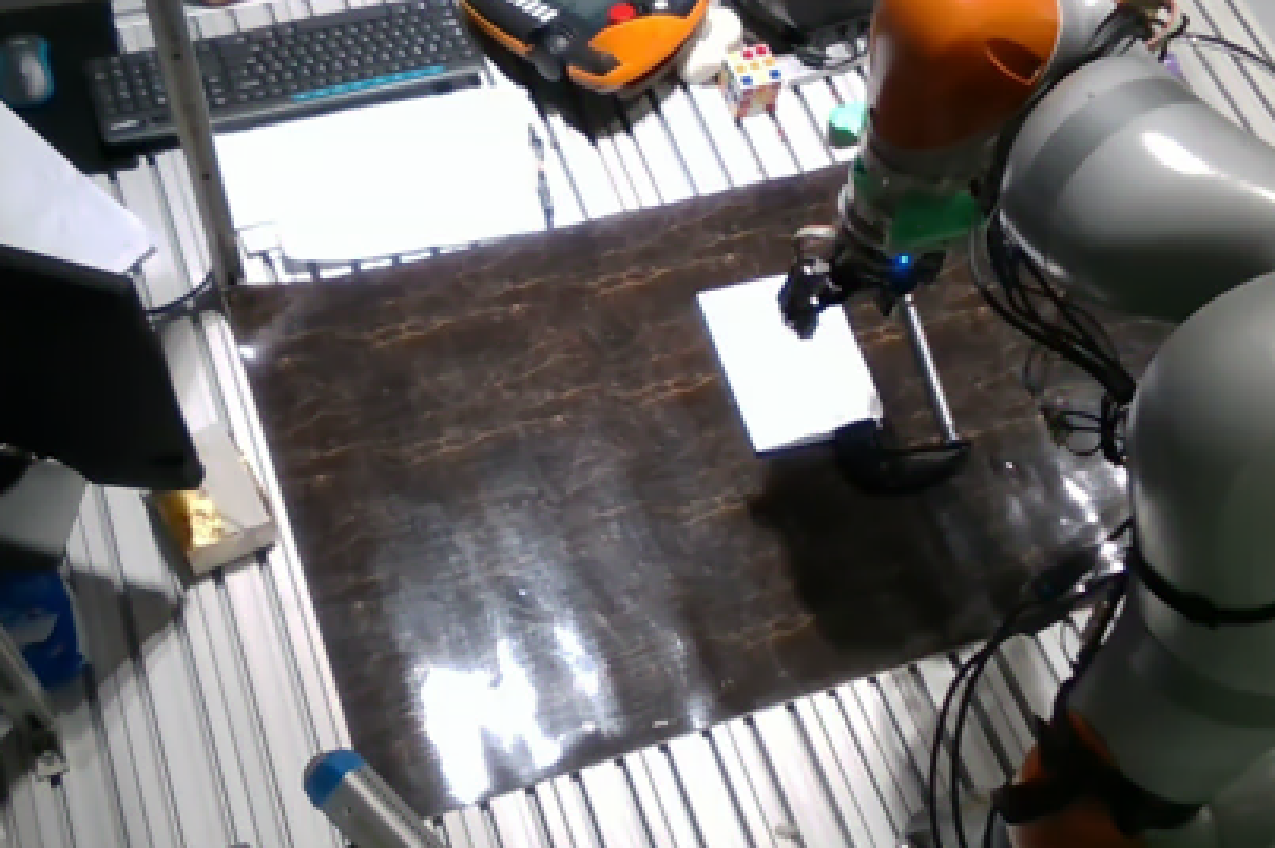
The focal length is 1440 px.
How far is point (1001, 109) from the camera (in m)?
1.00
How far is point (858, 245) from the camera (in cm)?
119.8
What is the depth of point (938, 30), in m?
0.95
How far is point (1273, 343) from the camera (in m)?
0.71
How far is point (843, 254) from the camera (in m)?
1.22
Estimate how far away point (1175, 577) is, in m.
0.81
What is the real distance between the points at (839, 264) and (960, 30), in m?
0.31
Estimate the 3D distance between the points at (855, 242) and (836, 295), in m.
0.07
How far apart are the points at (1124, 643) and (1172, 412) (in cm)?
22.7
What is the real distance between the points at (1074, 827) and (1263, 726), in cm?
14.5
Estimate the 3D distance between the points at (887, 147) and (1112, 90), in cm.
23.7
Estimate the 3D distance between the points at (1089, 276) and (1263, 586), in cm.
21.0
